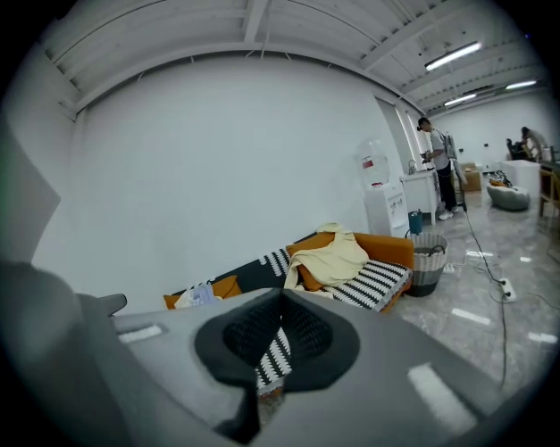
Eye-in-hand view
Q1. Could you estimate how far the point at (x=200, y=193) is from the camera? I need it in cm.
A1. 87.1

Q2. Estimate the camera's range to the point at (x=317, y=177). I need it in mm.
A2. 1157

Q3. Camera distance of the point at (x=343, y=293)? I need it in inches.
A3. 27.6

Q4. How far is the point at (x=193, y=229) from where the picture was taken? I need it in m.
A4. 0.867

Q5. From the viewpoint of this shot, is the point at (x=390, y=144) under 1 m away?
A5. No.

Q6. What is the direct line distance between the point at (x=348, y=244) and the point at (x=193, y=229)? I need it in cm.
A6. 114.7

